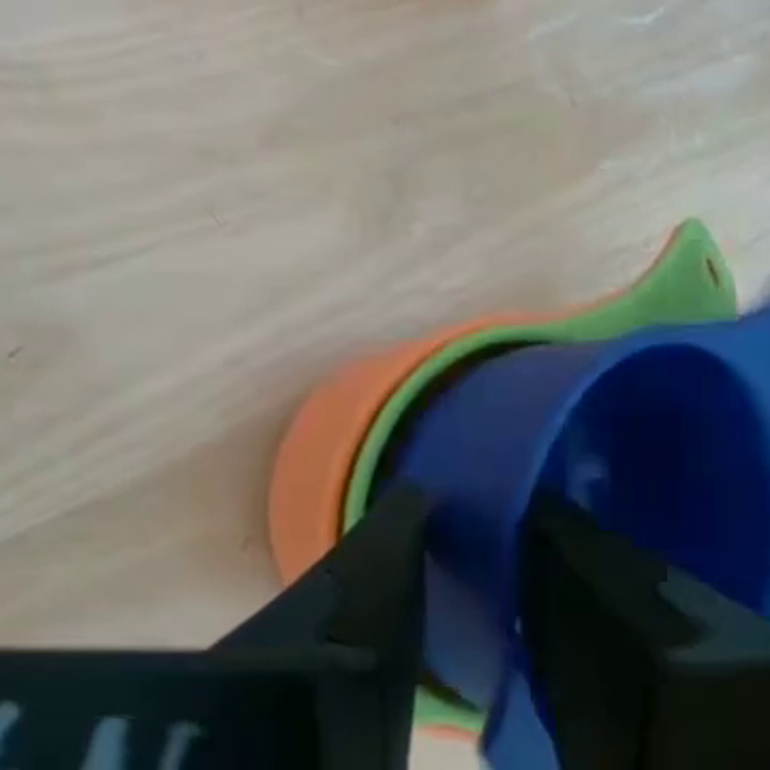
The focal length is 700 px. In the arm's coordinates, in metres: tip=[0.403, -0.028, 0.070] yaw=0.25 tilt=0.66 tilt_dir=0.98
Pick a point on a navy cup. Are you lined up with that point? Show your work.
Navy cup: pixel (629, 458)
Going straight down, the gripper lands at: (290, 478)
Offset right in the picture ≈ 0.049 m
Offset up in the picture ≈ 0.006 m
Picture right, in the arm's axes = (cos(yaw), sin(yaw)) = (cos(0.25), sin(0.25)) = (0.969, 0.247)
Picture up, in the arm's axes = (-sin(yaw), cos(yaw)) = (-0.247, 0.969)
Move = offset right × picture right + offset up × picture up = 0.049 × (0.969, 0.247) + 0.006 × (-0.247, 0.969) = (0.046, 0.018) m
Target = tip + move = (0.403, -0.028) + (0.046, 0.018) = (0.449, -0.010) m
Length of the move = √(0.046² + 0.018²) = 0.049 m
Lined up (within 0.02 m)? 0.049 ≥ 0.02, so no
